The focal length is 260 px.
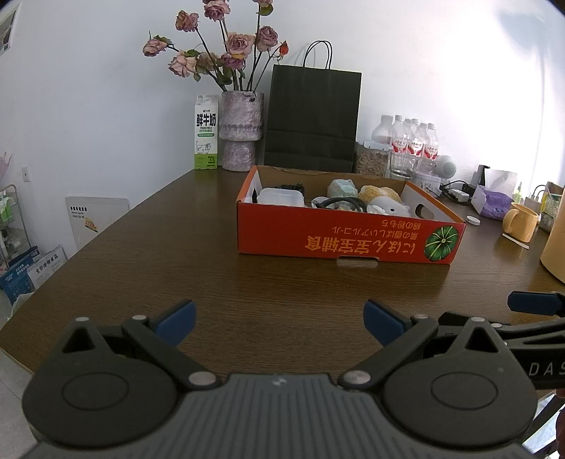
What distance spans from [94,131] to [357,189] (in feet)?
3.383

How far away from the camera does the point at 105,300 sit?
23.8 centimetres

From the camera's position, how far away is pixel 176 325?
10.9cm

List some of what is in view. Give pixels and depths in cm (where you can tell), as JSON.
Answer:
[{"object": "black paper bag", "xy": [313, 124], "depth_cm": 68.4}, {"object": "milk carton", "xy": [207, 136], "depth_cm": 73.1}, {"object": "open red cardboard box", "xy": [332, 244], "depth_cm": 33.1}, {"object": "clear plastic container", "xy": [281, 197]}]

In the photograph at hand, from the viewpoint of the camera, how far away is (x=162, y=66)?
719mm

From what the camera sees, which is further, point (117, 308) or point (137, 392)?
point (117, 308)

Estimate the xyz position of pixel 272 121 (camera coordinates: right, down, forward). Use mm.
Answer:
(-21, -319, 691)

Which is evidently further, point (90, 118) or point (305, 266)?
point (90, 118)

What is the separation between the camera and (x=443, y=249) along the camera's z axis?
0.335m

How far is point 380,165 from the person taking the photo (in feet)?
2.364

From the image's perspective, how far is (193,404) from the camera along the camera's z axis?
0.046 metres

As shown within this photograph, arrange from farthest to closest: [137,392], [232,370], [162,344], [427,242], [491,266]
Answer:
[491,266] > [427,242] > [232,370] > [162,344] > [137,392]

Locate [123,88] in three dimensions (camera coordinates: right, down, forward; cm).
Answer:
(-59.1, -55.9, 75.0)

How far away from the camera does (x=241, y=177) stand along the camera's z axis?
27.62 inches

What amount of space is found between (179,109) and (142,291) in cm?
75.2

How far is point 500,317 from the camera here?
0.238 meters

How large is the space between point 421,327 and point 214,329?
190 millimetres

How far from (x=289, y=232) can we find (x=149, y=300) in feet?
0.599
